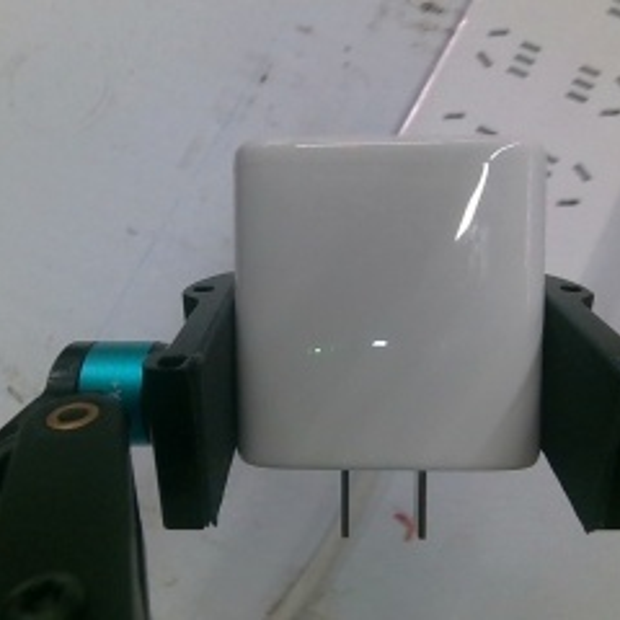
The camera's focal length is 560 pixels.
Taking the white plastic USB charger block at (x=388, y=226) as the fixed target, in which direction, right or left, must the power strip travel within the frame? Left.
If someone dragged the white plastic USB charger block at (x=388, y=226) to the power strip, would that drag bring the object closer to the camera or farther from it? Farther.
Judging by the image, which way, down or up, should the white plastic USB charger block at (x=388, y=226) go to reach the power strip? Up.
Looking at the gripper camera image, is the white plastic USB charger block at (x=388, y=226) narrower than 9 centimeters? Yes.
